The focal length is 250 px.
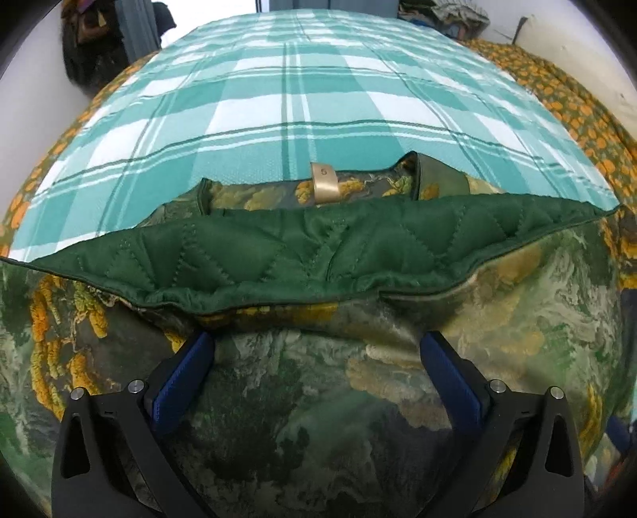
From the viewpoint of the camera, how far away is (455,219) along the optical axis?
0.321ft

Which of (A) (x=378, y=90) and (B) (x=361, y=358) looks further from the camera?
(A) (x=378, y=90)

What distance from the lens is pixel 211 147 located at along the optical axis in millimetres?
172

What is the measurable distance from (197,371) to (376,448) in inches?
3.20

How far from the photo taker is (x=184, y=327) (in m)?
0.098

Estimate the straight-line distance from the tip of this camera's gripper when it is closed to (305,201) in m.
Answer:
0.074

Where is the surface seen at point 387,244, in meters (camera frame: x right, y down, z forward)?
(0.029, -0.010, 0.098)

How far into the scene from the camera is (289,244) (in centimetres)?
10.8

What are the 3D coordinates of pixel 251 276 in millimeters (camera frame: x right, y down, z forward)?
(-27, 4, 98)

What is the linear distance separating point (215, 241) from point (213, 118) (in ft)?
0.565

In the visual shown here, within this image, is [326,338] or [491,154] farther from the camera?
[491,154]

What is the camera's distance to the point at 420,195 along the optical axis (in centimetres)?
13.3

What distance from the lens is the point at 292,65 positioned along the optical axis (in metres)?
0.255

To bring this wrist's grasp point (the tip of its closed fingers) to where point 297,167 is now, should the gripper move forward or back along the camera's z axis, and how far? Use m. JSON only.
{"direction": "forward", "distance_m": 0.032}

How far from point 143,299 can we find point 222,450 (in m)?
0.075

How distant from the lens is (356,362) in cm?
10.1

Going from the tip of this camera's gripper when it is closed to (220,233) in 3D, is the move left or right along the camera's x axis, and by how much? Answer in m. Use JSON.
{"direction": "left", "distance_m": 0.040}

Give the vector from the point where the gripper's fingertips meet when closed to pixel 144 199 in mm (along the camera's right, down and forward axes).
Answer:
(-133, -87, 20)

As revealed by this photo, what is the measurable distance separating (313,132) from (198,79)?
0.759ft

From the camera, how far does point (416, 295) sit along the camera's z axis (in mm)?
92

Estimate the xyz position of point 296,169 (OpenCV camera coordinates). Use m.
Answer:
(-0.015, -0.068, 0.162)

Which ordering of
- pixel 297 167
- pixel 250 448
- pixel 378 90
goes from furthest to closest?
pixel 378 90 → pixel 297 167 → pixel 250 448

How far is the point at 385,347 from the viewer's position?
10.3cm

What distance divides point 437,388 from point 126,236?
15.9cm

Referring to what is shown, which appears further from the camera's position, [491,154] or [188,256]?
[491,154]

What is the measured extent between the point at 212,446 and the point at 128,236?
105mm

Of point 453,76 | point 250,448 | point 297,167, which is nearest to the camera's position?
point 250,448
